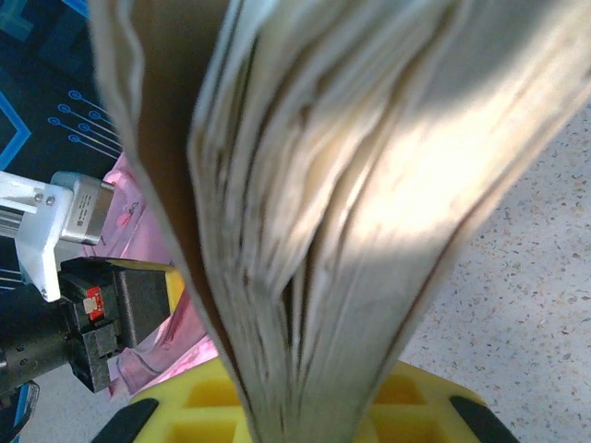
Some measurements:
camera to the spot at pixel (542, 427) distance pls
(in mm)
194 mm
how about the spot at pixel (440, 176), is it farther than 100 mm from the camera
nope
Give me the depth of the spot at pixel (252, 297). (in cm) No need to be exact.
5 cm
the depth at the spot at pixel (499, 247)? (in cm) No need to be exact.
23 cm
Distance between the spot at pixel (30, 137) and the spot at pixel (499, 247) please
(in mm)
710 mm
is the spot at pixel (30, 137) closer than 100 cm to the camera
yep
